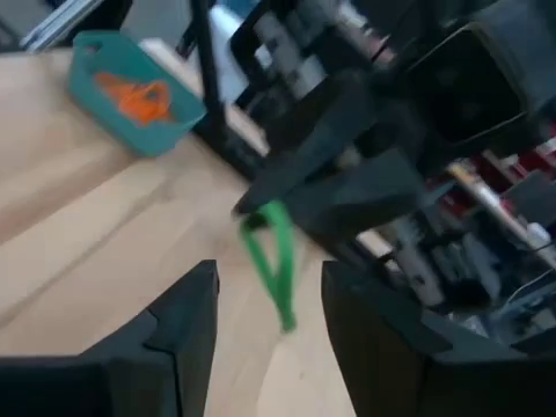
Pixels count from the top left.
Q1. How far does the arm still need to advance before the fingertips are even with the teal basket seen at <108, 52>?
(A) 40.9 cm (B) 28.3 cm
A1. A

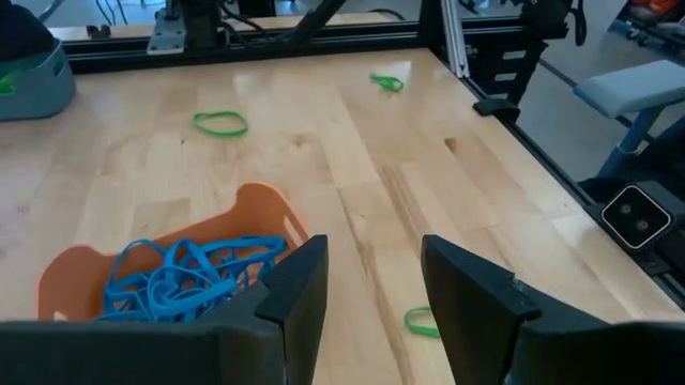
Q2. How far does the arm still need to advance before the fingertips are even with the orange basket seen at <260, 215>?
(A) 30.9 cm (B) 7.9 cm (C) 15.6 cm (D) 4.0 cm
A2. C

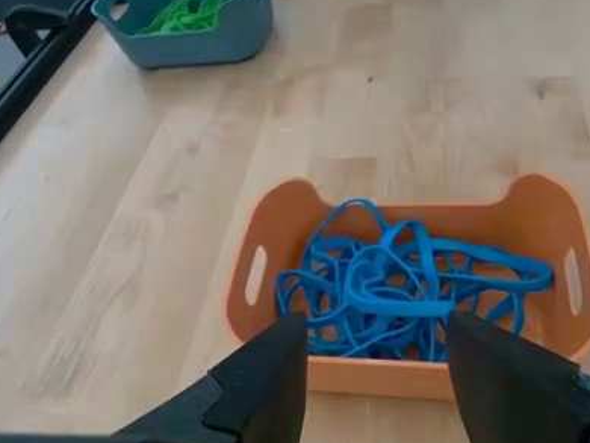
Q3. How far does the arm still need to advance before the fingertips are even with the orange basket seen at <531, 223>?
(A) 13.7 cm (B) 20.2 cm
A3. A

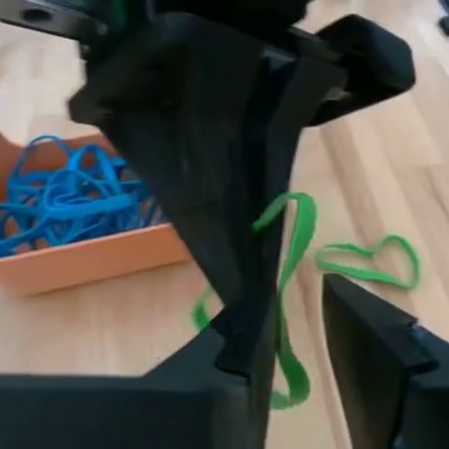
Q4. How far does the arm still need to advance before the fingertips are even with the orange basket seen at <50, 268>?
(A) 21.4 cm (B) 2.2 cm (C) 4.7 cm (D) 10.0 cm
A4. D

